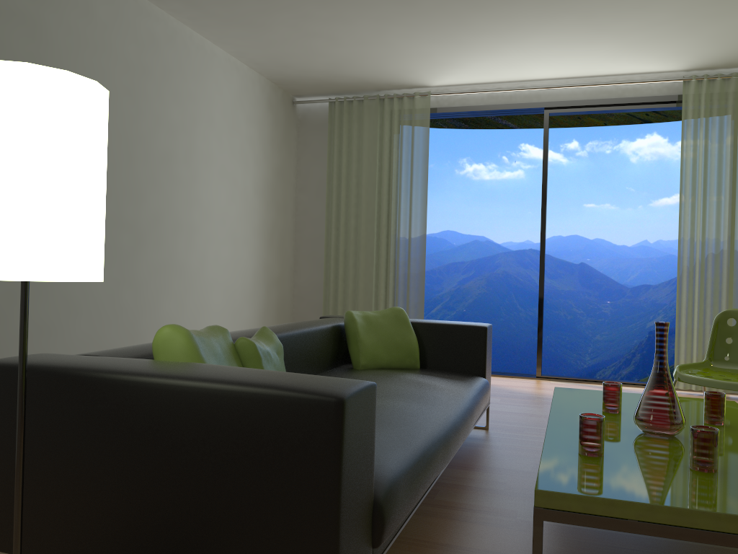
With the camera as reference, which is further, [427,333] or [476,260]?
[476,260]

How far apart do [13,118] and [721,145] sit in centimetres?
539

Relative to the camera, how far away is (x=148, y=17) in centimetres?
419

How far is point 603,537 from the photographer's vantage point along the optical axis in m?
2.21

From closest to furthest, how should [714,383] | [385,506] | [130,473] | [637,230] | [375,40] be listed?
[130,473] < [385,506] < [714,383] < [375,40] < [637,230]

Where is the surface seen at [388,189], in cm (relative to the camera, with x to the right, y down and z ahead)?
(18, -83, 605)

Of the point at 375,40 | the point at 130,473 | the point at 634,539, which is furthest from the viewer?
the point at 375,40

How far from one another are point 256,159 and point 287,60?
89 cm

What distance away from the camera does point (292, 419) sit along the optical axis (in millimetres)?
1375

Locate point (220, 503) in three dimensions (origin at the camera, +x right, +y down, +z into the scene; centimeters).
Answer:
(-33, 50, 142)

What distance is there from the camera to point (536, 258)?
38.4 feet

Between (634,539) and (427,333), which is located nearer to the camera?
(634,539)

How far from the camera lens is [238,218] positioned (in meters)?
5.37

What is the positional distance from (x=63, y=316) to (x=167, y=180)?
128cm

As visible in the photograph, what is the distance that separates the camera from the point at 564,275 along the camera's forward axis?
11.6 metres

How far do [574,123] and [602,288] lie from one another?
3017 mm

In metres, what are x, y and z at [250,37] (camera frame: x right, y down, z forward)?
(-0.89, -1.79, 4.79)

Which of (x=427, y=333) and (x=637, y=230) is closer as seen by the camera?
(x=427, y=333)

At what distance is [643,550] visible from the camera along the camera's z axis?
6.91ft

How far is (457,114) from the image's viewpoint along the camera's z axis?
6.04 metres

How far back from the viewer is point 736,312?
3.59 m

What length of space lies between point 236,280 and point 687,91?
406cm

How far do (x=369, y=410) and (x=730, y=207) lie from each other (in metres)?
4.70
